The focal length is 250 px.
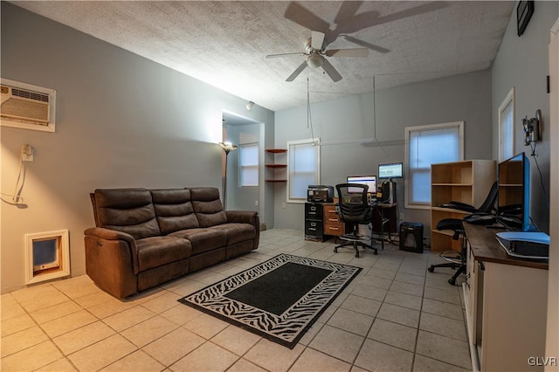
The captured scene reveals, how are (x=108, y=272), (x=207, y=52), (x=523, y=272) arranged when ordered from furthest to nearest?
1. (x=207, y=52)
2. (x=108, y=272)
3. (x=523, y=272)

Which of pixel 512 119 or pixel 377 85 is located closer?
pixel 512 119

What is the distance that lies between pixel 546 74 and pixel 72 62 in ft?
15.1

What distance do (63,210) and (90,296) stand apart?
1.09m

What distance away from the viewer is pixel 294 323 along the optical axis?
198cm

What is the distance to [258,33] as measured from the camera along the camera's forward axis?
9.66ft

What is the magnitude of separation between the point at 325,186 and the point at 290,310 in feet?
10.1

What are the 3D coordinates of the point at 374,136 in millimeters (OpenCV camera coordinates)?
(1875, -976, 4855)

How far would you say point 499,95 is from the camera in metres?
3.34

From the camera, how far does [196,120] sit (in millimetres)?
4367

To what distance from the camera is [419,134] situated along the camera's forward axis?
4441mm

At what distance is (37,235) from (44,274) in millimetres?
449

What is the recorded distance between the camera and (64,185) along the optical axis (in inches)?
112

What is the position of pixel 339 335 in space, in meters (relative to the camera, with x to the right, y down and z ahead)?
(0.44, 1.11, 1.82)

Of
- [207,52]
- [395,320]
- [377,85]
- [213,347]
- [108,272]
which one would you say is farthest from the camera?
[377,85]

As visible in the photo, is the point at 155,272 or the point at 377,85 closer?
the point at 155,272

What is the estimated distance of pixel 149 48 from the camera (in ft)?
10.9

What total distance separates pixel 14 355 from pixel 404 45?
4762 millimetres

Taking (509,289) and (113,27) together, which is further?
(113,27)

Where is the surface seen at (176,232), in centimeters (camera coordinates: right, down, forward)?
(-136, 62, 326)

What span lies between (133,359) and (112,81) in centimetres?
327

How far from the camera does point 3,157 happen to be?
2.46m

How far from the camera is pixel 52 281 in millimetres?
2740
